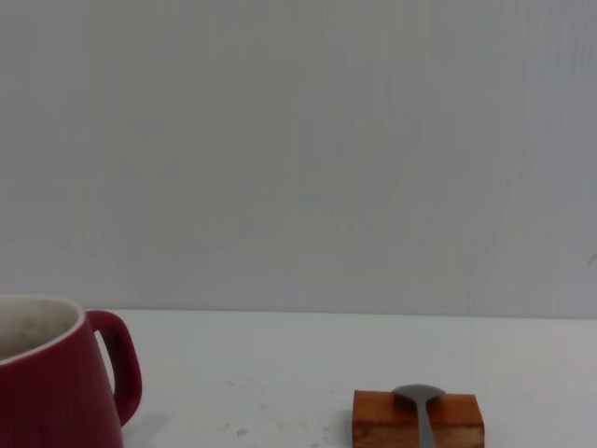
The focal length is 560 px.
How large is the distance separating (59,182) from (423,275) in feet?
0.963

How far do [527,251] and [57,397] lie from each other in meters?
0.335

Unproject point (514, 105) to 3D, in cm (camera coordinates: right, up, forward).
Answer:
(14.3, 8.2, 38.8)

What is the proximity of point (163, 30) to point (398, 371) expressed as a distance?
0.282m

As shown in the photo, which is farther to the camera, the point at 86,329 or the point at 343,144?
the point at 343,144

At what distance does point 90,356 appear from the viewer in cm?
21.5

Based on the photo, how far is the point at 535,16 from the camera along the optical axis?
37.0 cm

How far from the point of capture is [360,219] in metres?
0.425

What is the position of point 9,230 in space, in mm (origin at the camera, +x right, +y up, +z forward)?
(-242, -4, 468)

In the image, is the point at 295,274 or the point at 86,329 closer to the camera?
the point at 86,329

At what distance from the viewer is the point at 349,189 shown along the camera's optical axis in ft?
1.375

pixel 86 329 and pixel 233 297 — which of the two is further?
pixel 233 297

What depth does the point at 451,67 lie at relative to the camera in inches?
15.17

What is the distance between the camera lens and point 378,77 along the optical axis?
15.46 inches

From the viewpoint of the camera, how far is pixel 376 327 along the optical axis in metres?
0.423

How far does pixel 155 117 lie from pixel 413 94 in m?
0.189

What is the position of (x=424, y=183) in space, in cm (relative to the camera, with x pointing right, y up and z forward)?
(8.7, 3.1, 41.1)

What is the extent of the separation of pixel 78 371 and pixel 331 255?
25.4 centimetres

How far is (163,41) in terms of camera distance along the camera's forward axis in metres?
0.404

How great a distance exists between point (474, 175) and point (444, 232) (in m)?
0.047

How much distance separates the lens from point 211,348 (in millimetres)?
396
